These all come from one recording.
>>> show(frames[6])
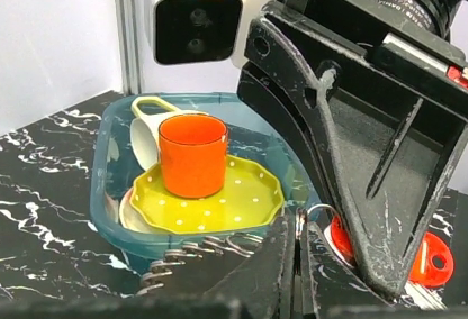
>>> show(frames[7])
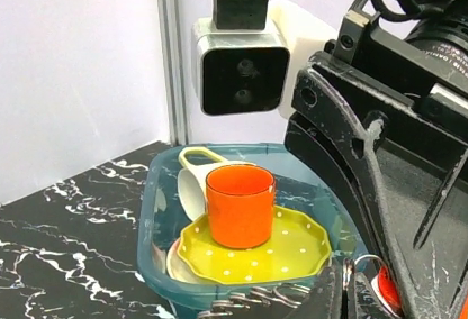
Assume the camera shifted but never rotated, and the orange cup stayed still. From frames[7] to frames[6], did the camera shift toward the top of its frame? no
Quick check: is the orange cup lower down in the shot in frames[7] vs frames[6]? yes
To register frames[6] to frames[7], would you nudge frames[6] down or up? down
